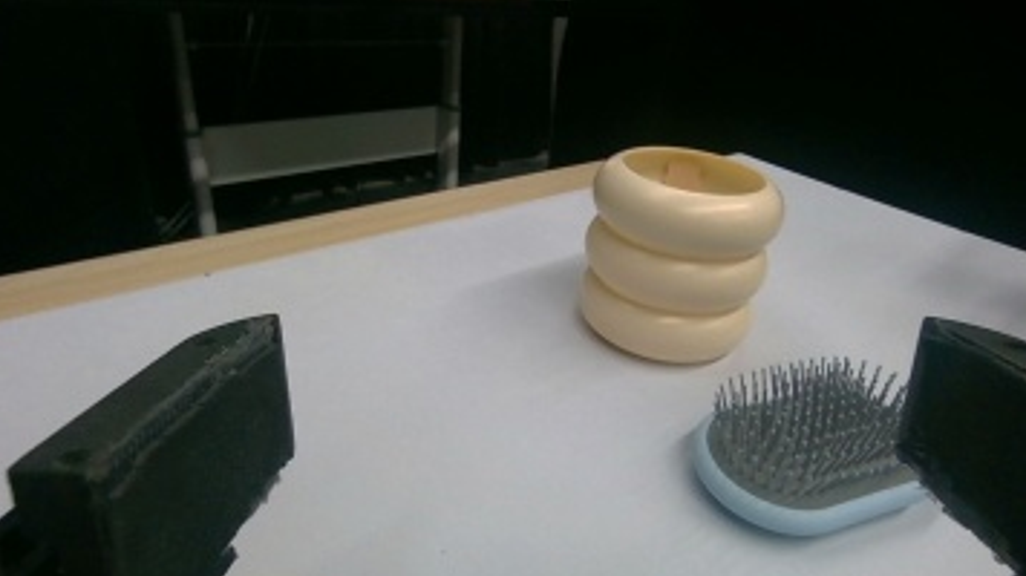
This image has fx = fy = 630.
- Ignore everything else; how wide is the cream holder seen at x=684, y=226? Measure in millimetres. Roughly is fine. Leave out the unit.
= 97
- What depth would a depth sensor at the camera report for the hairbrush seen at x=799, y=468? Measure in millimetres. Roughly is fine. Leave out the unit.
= 252
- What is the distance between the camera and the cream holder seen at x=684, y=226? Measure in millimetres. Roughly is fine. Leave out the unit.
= 303
